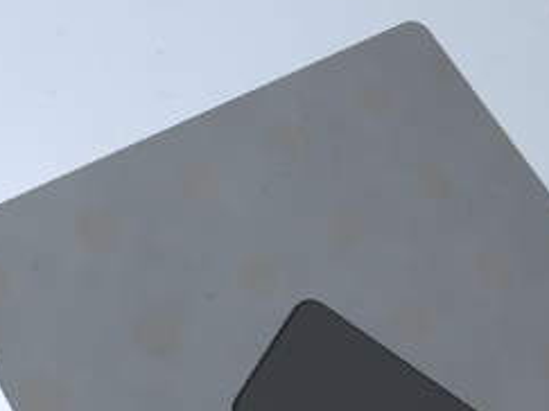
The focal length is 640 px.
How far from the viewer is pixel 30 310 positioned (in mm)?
278

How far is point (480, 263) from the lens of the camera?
346mm

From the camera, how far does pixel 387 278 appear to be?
0.329m

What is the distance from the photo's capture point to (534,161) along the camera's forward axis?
38.2 cm

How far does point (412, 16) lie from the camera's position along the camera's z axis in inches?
15.80

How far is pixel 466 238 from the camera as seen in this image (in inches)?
13.79

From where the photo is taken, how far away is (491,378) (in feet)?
1.058

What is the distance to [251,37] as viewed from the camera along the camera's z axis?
1.204 feet

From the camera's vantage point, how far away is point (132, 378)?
0.278 meters
